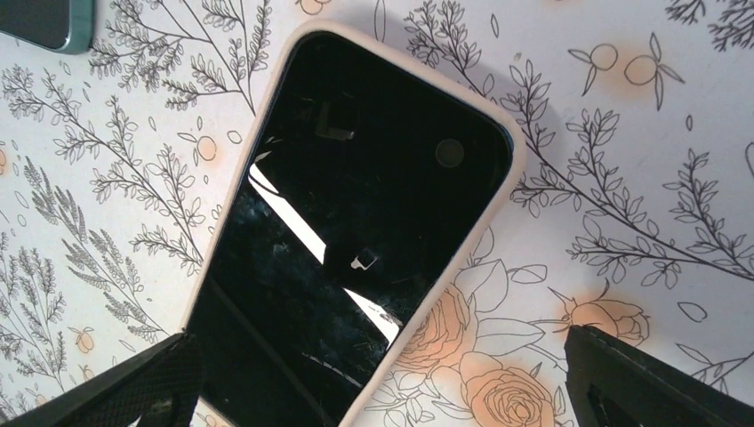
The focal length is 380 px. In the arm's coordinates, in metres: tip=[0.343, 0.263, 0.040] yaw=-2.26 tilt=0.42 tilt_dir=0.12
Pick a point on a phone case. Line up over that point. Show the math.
Phone case: pixel (356, 37)
Spot straight below the gripper: (407, 321)
Error right in the picture ≈ -0.012 m
Error up in the picture ≈ 0.079 m
Picture right, in the arm's axes = (cos(yaw), sin(yaw)) = (cos(-2.26), sin(-2.26)) = (-0.636, -0.772)
Picture up, in the arm's axes = (-sin(yaw), cos(yaw)) = (0.772, -0.636)
Move = error right × picture right + error up × picture up = -0.012 × (-0.636, -0.772) + 0.079 × (0.772, -0.636) = (0.069, -0.041) m
New position = tip + move = (0.343, 0.263) + (0.069, -0.041) = (0.412, 0.222) m
Distance to move = √(0.069² + (-0.041)²) = 0.080 m
Lined up before the move (within 0.02 m)? 0.080 ≥ 0.02, so no
